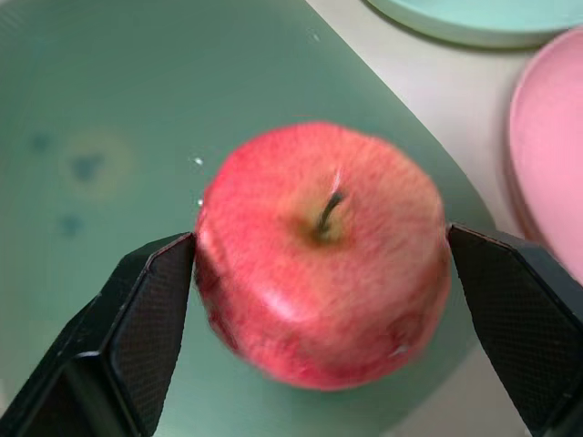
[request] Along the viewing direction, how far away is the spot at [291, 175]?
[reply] About 9.6 centimetres.
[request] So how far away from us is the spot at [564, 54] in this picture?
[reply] I'd say 18.7 centimetres.
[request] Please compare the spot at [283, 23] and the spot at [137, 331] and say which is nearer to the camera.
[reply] The spot at [137, 331] is closest.
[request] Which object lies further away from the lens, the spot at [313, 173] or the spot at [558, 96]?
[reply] The farther one is the spot at [558, 96].
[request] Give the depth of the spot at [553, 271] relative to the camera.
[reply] Depth: 6.8 centimetres.
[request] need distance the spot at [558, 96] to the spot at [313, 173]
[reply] Somewhere around 16.6 centimetres.
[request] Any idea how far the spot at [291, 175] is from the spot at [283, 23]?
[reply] Estimated: 16.8 centimetres.
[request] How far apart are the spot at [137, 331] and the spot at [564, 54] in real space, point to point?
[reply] I get 23.8 centimetres.
